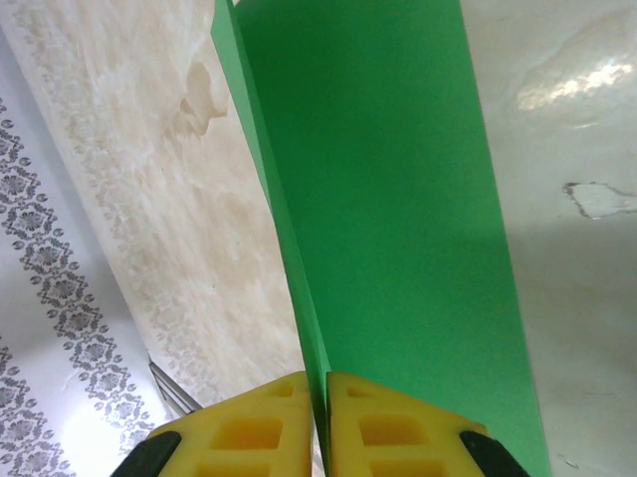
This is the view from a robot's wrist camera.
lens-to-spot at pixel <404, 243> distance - 4 inches
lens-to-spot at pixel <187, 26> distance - 6 inches
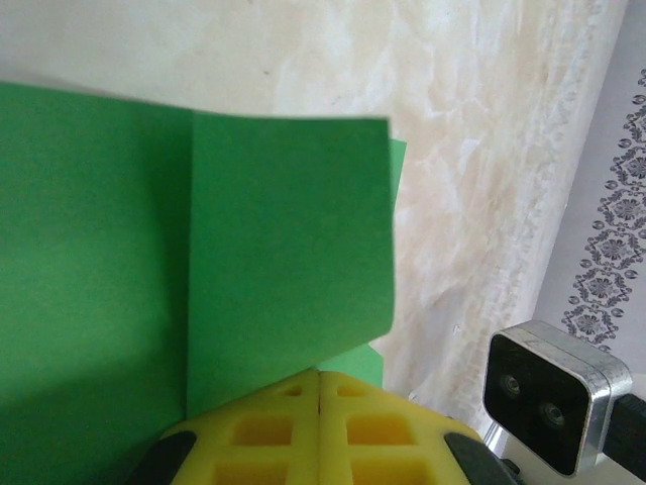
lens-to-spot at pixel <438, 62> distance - 4 inches
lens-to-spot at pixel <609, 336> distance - 23 inches
